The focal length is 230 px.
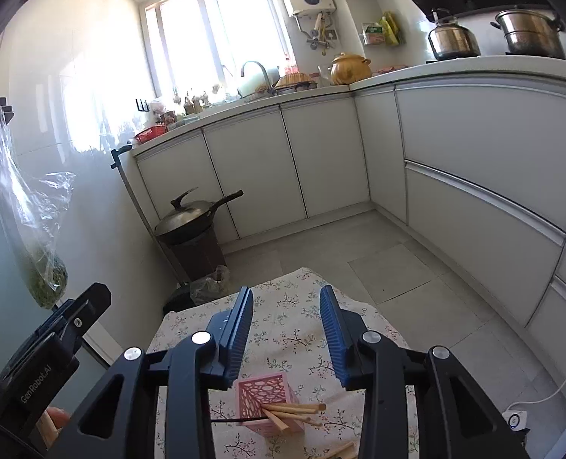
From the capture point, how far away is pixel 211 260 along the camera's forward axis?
3.514ft

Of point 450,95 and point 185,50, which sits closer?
point 450,95

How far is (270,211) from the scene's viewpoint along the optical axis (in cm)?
129.4

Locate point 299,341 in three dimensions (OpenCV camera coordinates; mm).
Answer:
(33, 225, 433)

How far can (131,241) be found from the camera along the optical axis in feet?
2.847

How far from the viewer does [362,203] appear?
4.488 ft

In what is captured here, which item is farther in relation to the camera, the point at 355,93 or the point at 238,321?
the point at 355,93

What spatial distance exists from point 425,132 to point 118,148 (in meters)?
1.324

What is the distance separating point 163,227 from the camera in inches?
36.95

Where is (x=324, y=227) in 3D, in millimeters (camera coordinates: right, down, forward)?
(248, -11, 1379)

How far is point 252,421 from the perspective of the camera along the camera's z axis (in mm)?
226

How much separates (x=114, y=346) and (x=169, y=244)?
1.933ft

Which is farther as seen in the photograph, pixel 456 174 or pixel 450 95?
pixel 456 174

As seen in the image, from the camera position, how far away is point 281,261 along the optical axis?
1.196 meters

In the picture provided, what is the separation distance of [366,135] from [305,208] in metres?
0.536

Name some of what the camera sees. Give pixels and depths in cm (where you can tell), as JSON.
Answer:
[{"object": "wok", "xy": [188, 216], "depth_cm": 94.2}, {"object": "floral tablecloth", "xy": [291, 334], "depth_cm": 45.2}, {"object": "pink lattice holder", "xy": [266, 399], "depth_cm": 31.1}, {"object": "power strip", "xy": [515, 418]}]

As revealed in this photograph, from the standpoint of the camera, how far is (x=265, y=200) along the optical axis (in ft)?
4.142

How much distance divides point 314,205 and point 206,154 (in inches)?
25.95
